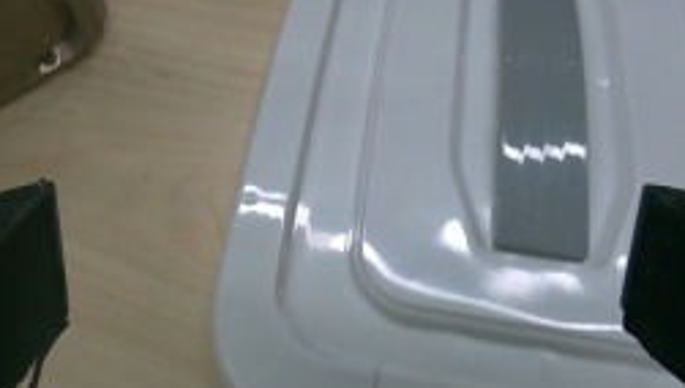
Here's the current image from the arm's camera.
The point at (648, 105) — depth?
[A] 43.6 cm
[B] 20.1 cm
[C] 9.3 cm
[B] 20.1 cm
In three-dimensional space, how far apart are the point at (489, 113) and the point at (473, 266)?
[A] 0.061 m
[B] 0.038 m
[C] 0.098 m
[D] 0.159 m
[A] 0.061 m
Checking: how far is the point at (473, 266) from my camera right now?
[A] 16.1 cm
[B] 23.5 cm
[A] 16.1 cm
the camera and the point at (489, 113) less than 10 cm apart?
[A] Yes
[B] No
[B] No
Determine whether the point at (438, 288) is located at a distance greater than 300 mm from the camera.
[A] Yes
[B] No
[B] No
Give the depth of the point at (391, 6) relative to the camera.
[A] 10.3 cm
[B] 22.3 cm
[B] 22.3 cm
